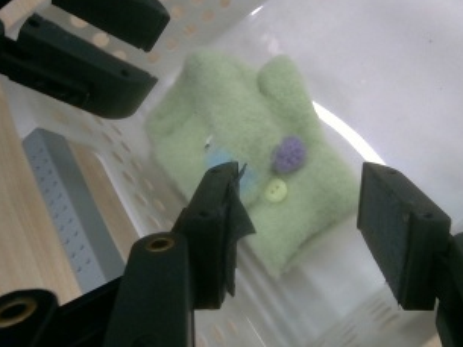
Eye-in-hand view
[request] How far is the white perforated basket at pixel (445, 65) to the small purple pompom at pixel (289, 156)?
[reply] About 12 centimetres
